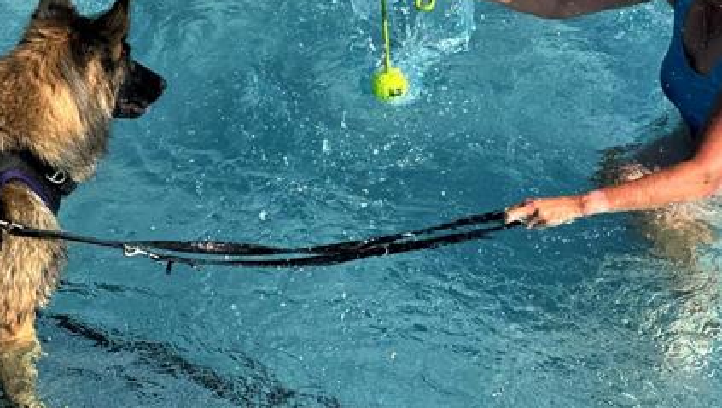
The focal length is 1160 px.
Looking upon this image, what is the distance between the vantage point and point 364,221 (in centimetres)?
513

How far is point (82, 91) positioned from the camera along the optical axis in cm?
371

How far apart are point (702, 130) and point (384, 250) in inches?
53.0

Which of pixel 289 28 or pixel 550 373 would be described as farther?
pixel 289 28

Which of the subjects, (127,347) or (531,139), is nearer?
(127,347)

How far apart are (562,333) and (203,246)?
5.42 feet

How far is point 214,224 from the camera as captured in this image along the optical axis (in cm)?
505

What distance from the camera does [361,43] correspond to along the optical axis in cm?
632

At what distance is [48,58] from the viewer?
365 centimetres

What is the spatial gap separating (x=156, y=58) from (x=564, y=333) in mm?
2694

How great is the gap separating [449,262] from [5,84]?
6.78 ft

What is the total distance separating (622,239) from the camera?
4.87 metres

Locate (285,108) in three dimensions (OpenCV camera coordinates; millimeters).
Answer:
(-373, -475, 5762)

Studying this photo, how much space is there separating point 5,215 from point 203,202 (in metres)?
1.71

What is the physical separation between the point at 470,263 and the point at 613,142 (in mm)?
1185

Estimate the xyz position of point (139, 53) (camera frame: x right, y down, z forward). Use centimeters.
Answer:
(-118, -80, 611)

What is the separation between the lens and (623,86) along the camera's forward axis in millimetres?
6077

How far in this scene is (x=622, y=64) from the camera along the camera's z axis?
624 cm

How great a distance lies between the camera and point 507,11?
663cm

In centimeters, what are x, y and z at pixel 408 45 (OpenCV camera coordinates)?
(26, -86, 634)

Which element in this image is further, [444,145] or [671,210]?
[444,145]
